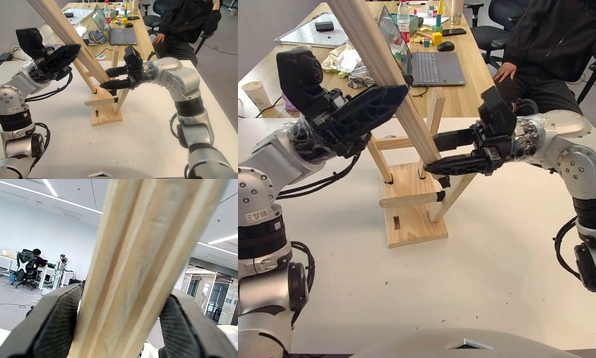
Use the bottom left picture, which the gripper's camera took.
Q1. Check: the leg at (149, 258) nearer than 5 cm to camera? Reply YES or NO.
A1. NO

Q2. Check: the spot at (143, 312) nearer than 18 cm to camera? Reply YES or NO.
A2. YES

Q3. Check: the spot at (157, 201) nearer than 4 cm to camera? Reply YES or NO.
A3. NO

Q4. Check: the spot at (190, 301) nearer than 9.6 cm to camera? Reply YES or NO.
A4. YES

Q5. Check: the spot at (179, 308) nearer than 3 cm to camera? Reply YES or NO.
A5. NO

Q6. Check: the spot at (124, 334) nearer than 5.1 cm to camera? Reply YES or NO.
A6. NO

